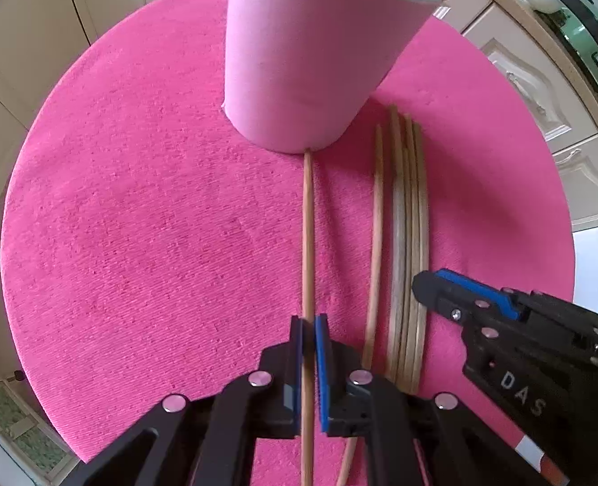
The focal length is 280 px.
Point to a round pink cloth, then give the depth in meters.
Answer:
(146, 223), 0.122 meters

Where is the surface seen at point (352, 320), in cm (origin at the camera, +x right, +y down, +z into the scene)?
(2.7, 4.0, 13.6)

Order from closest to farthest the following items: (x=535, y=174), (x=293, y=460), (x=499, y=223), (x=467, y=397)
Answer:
(x=293, y=460), (x=467, y=397), (x=499, y=223), (x=535, y=174)

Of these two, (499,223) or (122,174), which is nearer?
(122,174)

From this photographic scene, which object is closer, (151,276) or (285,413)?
(285,413)

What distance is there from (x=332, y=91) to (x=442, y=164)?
0.376 ft

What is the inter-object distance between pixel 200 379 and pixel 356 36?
0.15m

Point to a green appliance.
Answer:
(590, 30)

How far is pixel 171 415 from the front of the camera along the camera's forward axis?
60mm

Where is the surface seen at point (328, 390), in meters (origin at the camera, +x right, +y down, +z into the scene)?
(0.009, 0.045, 0.075)

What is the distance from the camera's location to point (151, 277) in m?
0.12

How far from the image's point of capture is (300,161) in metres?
0.15

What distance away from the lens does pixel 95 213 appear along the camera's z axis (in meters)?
0.12

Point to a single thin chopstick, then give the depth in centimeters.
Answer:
(307, 241), 13.0 centimeters

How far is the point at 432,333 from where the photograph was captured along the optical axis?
14.5cm

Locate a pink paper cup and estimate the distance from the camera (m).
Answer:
[303, 53], 0.076 m

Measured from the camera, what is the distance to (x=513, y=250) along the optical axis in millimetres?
178

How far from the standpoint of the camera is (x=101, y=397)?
0.10 metres

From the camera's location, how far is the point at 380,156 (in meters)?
0.16

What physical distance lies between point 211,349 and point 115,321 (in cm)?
5.1

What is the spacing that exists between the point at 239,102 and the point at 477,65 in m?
0.30
